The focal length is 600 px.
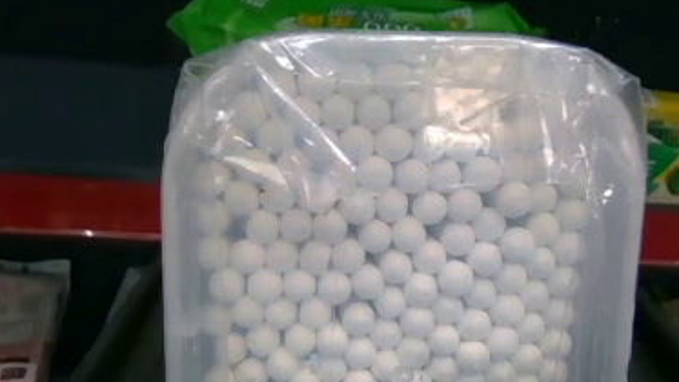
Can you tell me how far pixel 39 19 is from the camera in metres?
0.540

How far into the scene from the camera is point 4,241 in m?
0.810

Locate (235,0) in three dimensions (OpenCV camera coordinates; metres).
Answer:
(-0.062, -0.112, 0.360)

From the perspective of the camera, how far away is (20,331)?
0.712 m

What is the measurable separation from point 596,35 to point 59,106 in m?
0.550

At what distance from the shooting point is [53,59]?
488 millimetres

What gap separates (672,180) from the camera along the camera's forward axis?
1.376ft

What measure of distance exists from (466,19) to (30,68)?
33.7 cm

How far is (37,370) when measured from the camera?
0.676 metres

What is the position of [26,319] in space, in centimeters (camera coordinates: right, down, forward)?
(-39.6, 16.2, 72.7)

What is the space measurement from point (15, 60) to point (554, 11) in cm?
52.9

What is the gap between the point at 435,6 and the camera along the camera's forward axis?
1.277 ft

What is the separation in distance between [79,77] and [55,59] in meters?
0.035

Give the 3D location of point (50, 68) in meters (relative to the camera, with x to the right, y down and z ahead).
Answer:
(-0.232, -0.098, 0.477)

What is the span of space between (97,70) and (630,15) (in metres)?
0.549

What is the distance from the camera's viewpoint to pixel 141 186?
1.267 feet

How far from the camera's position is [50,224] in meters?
0.388
